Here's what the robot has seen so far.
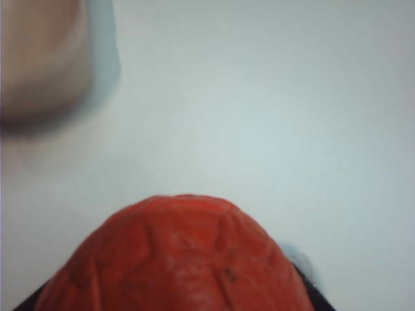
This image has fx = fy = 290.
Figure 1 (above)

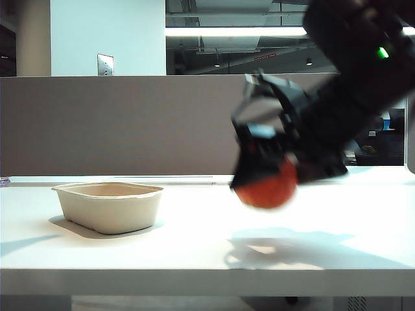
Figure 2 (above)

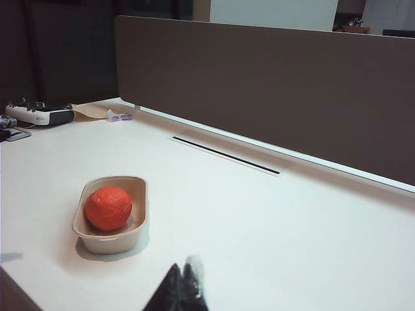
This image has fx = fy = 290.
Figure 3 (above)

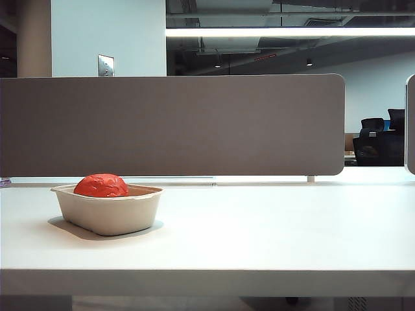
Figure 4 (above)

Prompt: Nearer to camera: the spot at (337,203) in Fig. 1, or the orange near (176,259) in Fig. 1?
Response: the orange near (176,259) in Fig. 1

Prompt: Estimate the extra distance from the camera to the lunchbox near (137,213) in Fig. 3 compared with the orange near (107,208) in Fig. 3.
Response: 0.076 meters

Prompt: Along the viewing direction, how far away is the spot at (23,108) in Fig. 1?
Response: 0.186 meters

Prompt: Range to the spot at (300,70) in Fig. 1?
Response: 0.210 meters

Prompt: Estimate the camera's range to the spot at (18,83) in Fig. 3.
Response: 1.521 meters

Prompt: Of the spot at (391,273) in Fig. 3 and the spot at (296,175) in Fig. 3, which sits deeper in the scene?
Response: the spot at (296,175) in Fig. 3

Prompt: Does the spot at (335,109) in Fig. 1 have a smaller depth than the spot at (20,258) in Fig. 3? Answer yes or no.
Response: yes

